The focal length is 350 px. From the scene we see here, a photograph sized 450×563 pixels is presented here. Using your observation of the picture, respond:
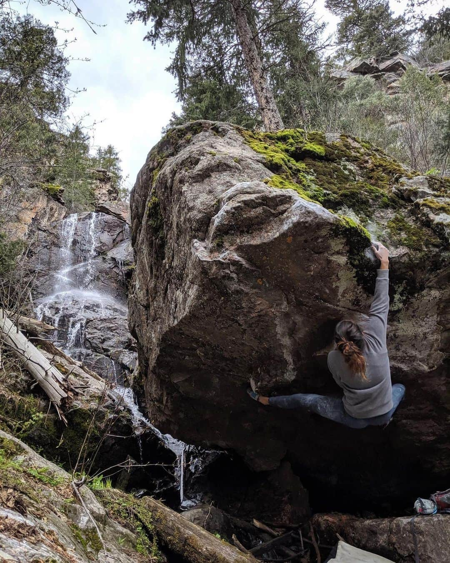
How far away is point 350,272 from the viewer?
135 inches

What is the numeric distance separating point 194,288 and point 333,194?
2008 mm

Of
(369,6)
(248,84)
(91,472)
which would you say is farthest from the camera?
(369,6)

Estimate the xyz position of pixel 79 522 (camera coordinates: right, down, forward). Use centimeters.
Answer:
(-114, 188, 278)

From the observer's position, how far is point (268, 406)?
5.11m

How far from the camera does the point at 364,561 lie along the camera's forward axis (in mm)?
3660

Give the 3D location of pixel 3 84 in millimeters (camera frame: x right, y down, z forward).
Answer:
(-4478, -3965, 7156)

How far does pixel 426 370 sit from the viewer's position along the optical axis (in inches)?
157

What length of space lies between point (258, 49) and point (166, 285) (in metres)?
10.8

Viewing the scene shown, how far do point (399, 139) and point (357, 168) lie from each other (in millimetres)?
11442

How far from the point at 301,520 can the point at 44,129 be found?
11.2 m

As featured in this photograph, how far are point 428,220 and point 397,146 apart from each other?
11741 millimetres

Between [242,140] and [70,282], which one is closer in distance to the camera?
[242,140]

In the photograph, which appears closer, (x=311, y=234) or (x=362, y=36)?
(x=311, y=234)

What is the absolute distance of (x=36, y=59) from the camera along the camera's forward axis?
7.50 m

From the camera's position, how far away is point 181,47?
1218 cm

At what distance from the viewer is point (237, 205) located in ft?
10.8

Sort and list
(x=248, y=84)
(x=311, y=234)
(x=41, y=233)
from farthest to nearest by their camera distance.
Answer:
(x=41, y=233) → (x=248, y=84) → (x=311, y=234)

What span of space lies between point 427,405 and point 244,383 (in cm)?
235

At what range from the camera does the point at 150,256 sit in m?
5.46

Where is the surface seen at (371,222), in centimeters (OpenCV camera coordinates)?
(161, -65, 391)

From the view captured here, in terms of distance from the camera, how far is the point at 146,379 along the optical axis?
6.25m
